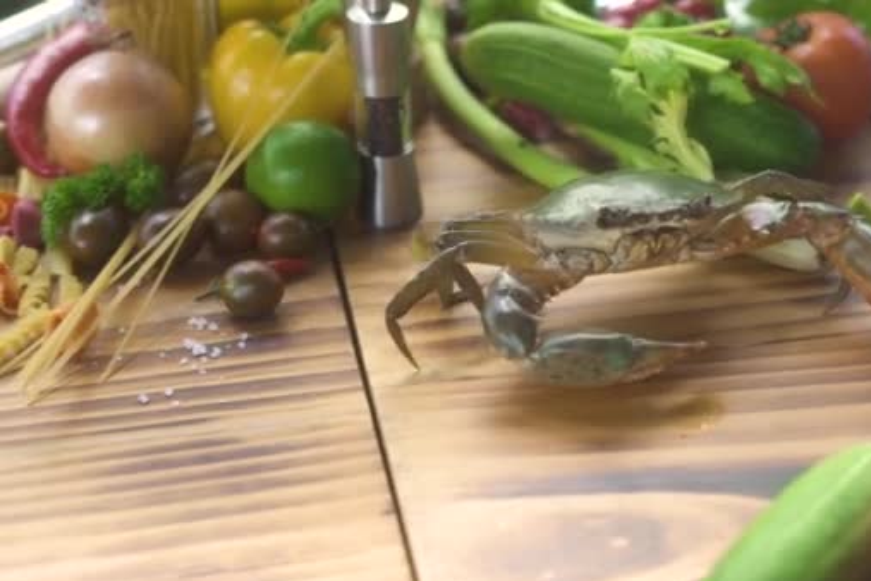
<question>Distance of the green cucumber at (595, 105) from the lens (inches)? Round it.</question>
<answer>Its depth is about 47 in.</answer>
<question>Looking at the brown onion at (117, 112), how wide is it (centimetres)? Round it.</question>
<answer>Around 7 cm across.</answer>
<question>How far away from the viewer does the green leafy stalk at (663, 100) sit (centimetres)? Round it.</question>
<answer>Close to 112 cm.</answer>
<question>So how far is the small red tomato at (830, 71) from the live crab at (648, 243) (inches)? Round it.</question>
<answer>Just about 8 in.</answer>
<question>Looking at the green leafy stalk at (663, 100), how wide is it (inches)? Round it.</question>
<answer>Around 2 in, I'd say.</answer>
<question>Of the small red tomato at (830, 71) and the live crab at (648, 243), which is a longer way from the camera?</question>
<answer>the small red tomato</answer>
